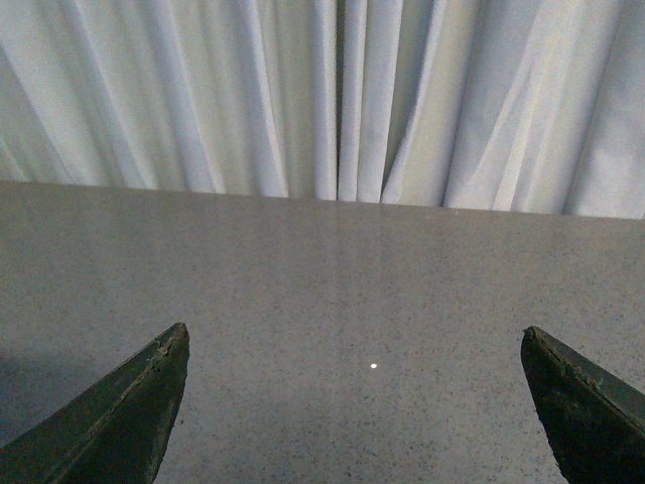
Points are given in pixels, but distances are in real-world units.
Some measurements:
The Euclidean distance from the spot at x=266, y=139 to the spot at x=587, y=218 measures 20.9 inches.
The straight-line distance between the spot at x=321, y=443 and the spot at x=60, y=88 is 28.9 inches.
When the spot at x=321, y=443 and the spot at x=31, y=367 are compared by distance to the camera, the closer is the spot at x=321, y=443.
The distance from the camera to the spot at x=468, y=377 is 15.0 inches.
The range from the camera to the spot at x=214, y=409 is 14.1 inches.
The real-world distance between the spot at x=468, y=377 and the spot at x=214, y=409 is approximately 9.4 inches.
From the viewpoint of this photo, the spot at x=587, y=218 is 25.0 inches away.
